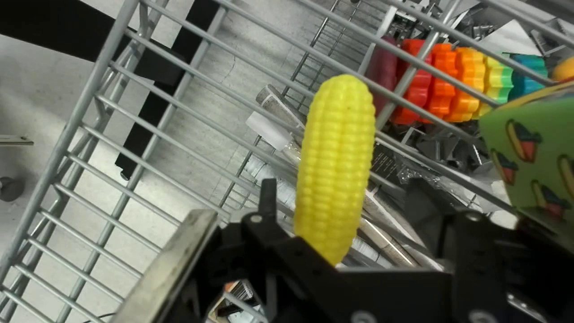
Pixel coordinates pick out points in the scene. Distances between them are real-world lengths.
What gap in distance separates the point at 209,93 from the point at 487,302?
89.6 cm

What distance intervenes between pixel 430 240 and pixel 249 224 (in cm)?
7.6

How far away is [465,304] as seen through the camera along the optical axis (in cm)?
7.4

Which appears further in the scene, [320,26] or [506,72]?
[320,26]

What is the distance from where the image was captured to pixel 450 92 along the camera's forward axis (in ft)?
1.58

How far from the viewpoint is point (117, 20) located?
0.18 metres

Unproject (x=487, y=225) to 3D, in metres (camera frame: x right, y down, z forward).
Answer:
(0.075, 0.024, 0.124)

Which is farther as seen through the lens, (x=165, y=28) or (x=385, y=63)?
(x=165, y=28)

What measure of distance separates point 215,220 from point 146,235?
959 mm

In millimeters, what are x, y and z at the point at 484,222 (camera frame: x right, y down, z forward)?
(75, 23, 125)

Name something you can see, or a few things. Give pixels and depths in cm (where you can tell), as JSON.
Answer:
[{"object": "bright-yellow corn cob", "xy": [336, 165], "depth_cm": 14.7}, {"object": "grey wire-grid worktop", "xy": [67, 137]}]

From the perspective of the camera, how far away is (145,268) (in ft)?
3.25

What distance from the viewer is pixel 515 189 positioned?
0.15 meters

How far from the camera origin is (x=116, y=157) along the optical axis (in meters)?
0.95

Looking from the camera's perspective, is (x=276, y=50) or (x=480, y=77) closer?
(x=480, y=77)

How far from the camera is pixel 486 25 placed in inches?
21.94

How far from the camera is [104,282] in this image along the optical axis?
1.05 meters

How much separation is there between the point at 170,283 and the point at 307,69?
797 mm
